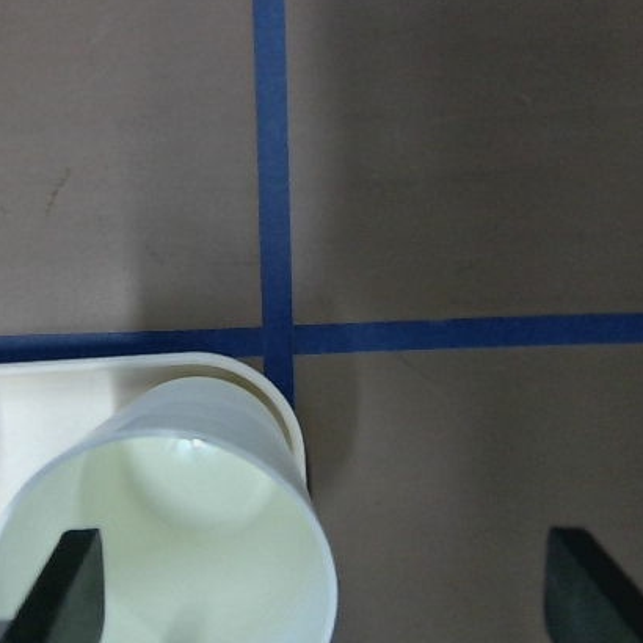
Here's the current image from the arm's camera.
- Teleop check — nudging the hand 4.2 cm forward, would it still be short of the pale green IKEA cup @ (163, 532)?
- yes
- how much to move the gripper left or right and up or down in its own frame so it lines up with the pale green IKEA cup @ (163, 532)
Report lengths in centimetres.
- left 5.0 cm / down 3.5 cm
